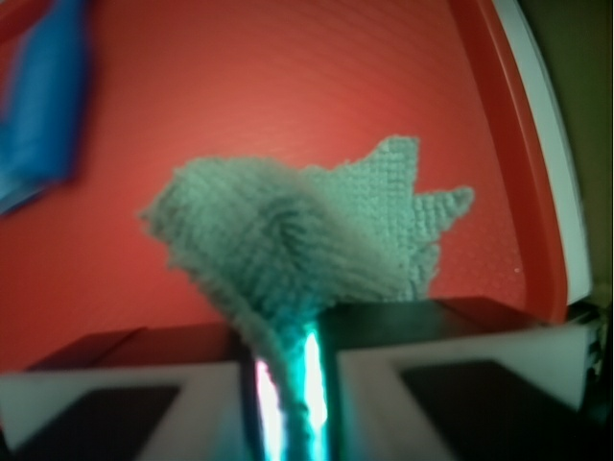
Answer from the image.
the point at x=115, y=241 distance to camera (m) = 0.164
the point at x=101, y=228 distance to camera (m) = 0.163
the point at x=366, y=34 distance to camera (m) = 0.164
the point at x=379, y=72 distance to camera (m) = 0.166
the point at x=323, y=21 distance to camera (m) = 0.163
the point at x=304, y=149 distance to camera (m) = 0.166
